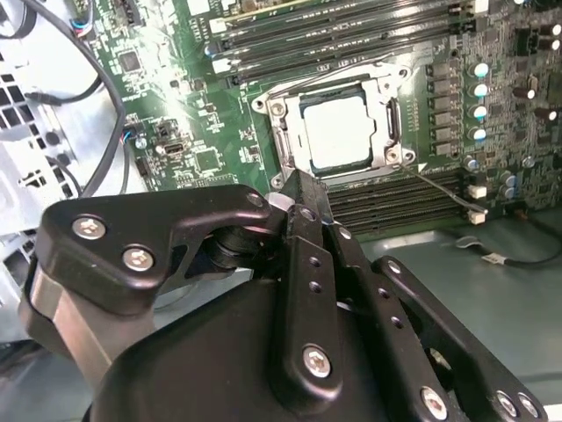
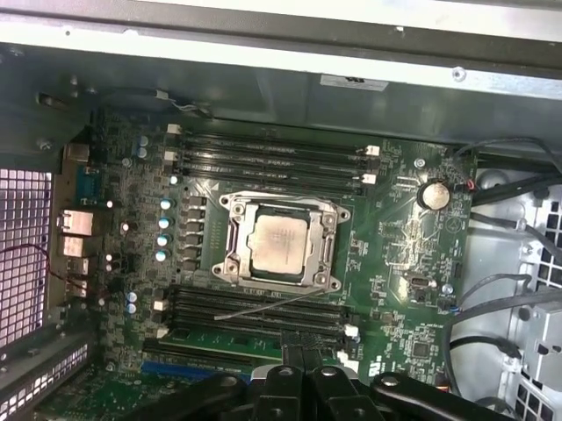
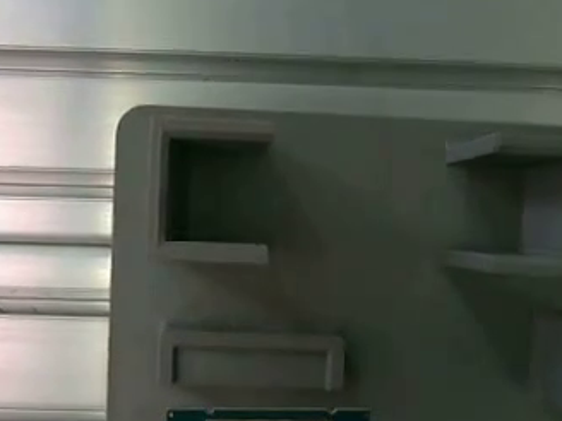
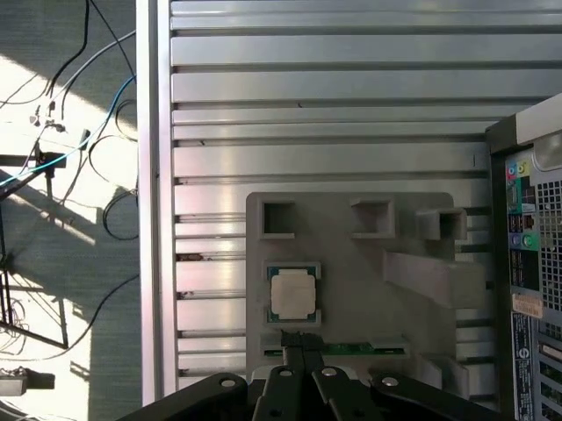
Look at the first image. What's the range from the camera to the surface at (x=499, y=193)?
25.6 cm or so.

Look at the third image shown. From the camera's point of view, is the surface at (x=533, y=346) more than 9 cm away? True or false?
True

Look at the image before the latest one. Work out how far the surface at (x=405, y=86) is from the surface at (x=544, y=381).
Close to 10.6 cm.

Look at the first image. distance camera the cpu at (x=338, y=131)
23.2 cm from the camera.

